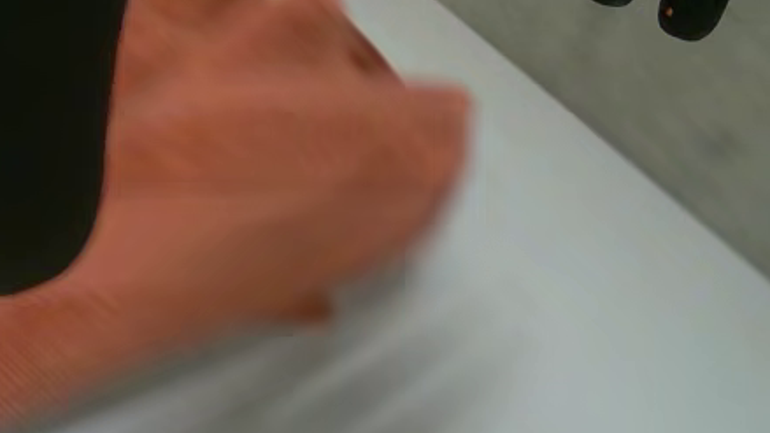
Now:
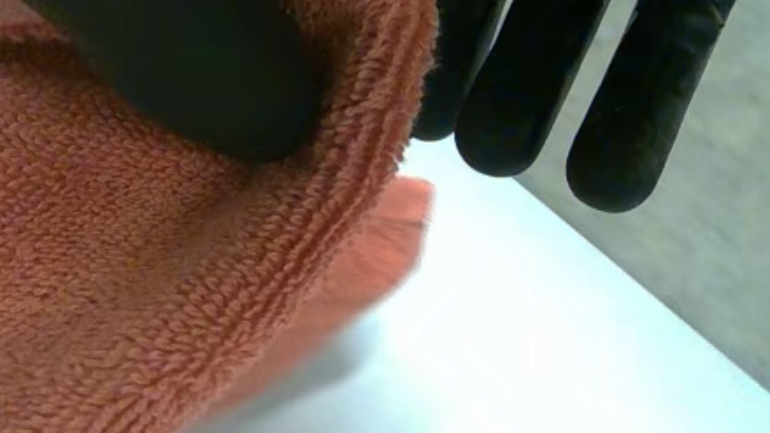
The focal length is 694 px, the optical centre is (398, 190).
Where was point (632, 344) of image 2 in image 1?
[709, 300]
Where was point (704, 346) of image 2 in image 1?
out of view
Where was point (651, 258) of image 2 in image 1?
[738, 218]
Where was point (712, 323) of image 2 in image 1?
out of view
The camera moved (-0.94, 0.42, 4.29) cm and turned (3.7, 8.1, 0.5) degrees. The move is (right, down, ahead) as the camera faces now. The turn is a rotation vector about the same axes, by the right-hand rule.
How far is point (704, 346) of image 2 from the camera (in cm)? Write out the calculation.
Same point in image 1: out of view, so can't triangulate
Estimated depth: about 60.7 cm
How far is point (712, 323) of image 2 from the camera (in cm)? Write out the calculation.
Same point in image 1: out of view, so can't triangulate
Estimated depth: about 63.4 cm
